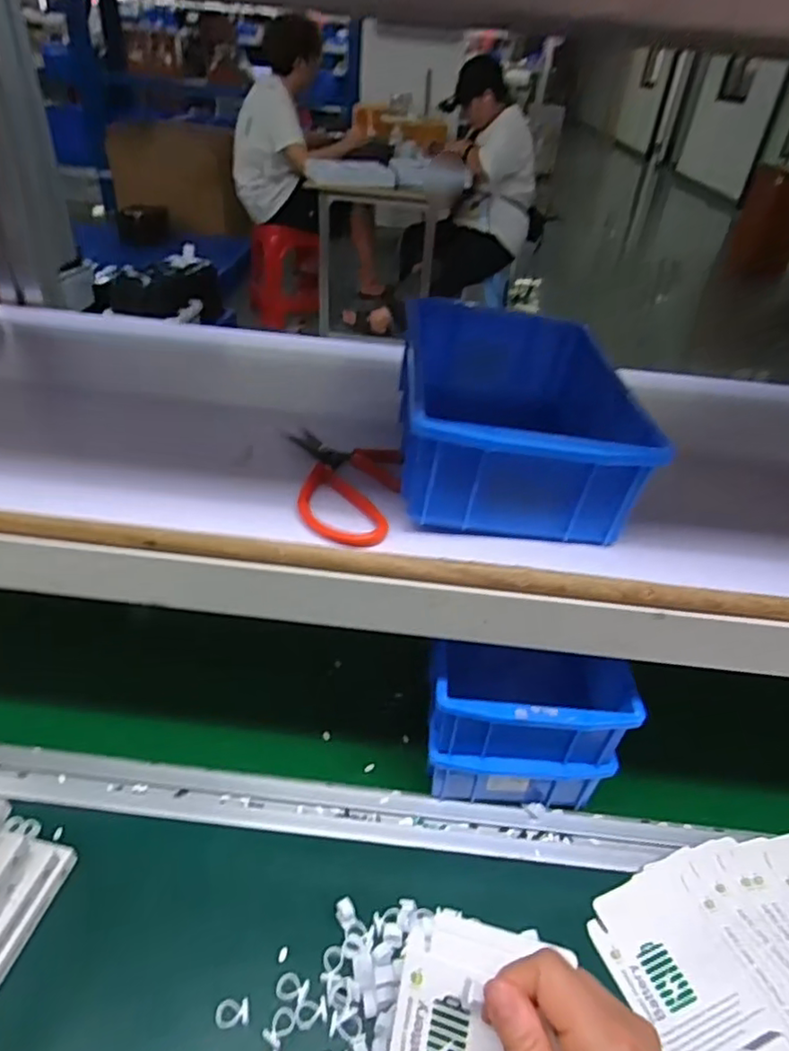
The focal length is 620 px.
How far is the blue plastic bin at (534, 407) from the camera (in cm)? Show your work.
Edges: (401, 446), (671, 446)
Real size ≈ 17.1 cm
Size in the image = 671 − 401 = 270 px
Distance = focal length × real size / size in the image = 620 × 17.1 / 270 = 39.3 cm
